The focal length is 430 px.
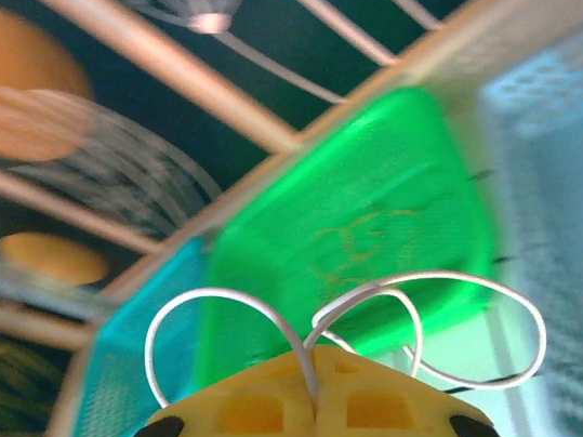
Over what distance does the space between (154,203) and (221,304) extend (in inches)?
7.88

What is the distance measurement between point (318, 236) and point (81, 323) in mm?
591

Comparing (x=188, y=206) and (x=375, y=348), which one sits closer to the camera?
(x=375, y=348)

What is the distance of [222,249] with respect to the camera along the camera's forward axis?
1.972 feet

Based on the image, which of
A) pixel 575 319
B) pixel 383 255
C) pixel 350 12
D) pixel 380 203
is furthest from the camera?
pixel 380 203

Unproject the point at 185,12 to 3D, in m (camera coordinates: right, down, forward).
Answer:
(-0.103, -0.200, 0.414)

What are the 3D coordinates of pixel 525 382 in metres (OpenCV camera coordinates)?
(0.179, 0.125, 0.320)

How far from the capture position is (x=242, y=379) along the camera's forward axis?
3.00 inches

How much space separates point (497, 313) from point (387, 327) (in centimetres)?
11.0

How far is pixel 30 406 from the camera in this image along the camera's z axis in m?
0.774

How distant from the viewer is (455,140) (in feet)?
1.152

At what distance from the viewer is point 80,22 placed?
0.426m

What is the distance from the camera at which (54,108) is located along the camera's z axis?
515 millimetres

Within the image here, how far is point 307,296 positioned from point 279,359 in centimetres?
47.7

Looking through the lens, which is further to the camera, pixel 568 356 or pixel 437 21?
pixel 437 21

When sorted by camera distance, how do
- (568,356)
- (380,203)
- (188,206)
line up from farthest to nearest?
1. (188,206)
2. (380,203)
3. (568,356)

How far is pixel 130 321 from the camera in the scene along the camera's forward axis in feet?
2.626

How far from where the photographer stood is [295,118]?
0.513 m

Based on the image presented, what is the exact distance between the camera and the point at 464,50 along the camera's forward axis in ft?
1.395

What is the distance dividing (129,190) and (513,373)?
1.767 ft

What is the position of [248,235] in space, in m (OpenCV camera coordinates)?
(-0.060, 0.023, 0.604)

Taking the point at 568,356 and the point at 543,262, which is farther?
the point at 543,262

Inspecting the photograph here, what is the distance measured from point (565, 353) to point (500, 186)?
123mm
